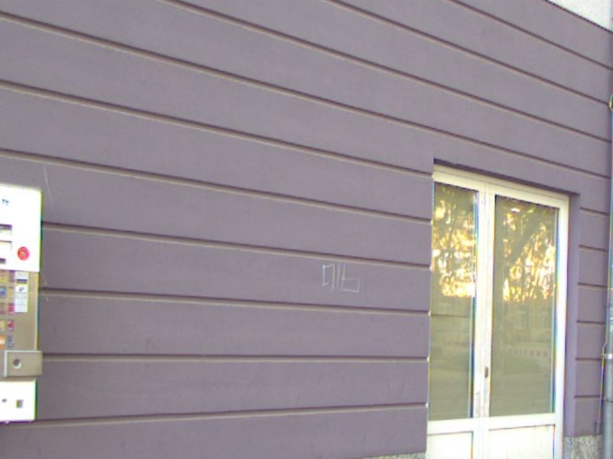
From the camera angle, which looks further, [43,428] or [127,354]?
[127,354]

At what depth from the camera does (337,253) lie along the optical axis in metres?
5.92

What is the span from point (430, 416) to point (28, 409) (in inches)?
118

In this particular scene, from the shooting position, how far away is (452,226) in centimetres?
700

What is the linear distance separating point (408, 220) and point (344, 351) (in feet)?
3.42

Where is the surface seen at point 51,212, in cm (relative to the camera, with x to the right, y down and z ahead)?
(-125, -7, 463)

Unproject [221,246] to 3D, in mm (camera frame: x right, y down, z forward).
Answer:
(-484, 97, 5311)

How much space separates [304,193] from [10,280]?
2101 mm

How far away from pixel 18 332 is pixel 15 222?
1.54ft

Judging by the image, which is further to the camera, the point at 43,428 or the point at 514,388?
the point at 514,388

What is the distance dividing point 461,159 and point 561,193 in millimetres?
1458

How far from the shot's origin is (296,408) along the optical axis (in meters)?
5.60

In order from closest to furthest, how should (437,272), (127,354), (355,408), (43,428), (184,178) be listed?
(43,428) → (127,354) → (184,178) → (355,408) → (437,272)

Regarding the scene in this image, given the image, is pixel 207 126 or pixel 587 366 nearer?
pixel 207 126

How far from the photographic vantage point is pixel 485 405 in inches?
279

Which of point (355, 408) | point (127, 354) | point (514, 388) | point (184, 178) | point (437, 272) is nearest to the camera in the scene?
point (127, 354)

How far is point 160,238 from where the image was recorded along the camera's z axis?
503cm

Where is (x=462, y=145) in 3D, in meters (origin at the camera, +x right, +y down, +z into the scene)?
(1.14, -0.58, 6.85)

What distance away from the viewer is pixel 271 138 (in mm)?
5612

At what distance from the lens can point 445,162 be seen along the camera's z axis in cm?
685

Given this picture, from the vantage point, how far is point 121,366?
15.9ft

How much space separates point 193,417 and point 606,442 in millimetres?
4431

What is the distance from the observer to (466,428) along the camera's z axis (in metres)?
6.90
